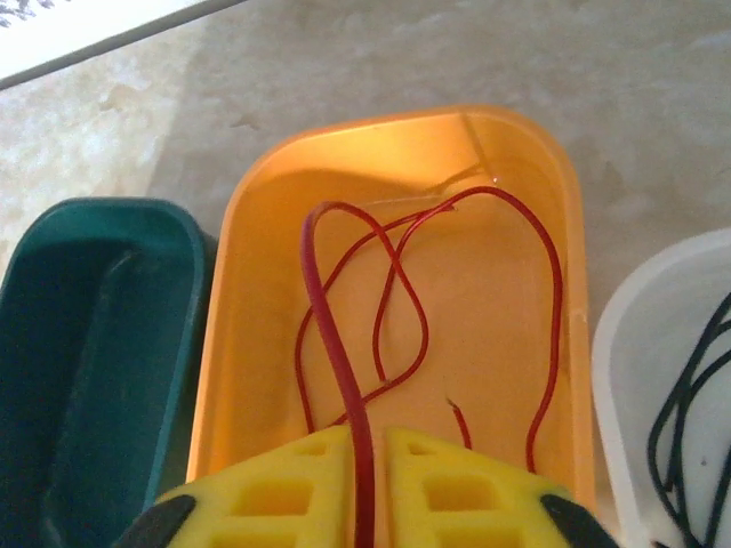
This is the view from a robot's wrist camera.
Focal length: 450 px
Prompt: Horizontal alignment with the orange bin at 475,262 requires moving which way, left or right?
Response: right

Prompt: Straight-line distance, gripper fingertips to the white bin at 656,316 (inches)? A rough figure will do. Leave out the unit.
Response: 5

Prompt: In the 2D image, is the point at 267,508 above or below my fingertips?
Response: below

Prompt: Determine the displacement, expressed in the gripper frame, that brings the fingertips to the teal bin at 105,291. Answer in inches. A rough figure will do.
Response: left by 8, down by 3 and forward by 9

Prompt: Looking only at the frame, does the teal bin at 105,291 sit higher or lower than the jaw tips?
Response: higher

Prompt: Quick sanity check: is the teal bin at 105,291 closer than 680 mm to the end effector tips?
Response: yes

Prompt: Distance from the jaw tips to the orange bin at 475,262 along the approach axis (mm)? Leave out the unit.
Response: 146

